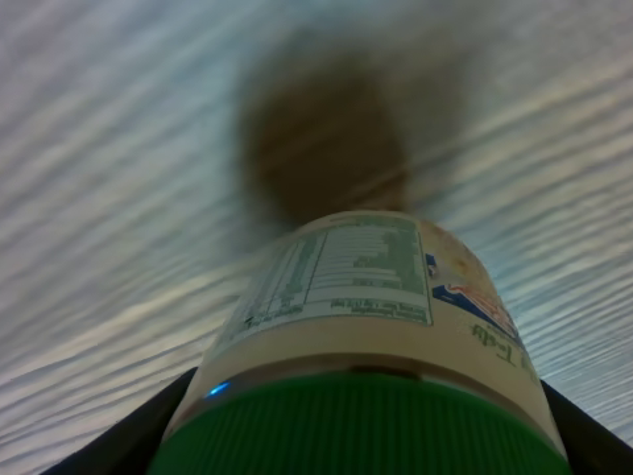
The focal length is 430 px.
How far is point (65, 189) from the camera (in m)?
0.137
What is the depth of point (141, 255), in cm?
14.8
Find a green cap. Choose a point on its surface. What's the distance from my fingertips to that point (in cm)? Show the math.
Where the fingertips would meet: at (366, 392), depth ≈ 9.5 cm
Green cap: at (334, 422), depth ≈ 5.3 cm
Ahead = object depth − fingertip depth = 5.3 − 9.5 = -4.2 cm
Right of the fingertips ≈ -0.4 cm
Down from the fingertips ≈ -1.2 cm
Distance = √(ahead² + right² + down²) = √((-4.2)² + (-0.4)² + (-1.2)²) = 4.4 cm
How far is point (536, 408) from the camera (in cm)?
6.6
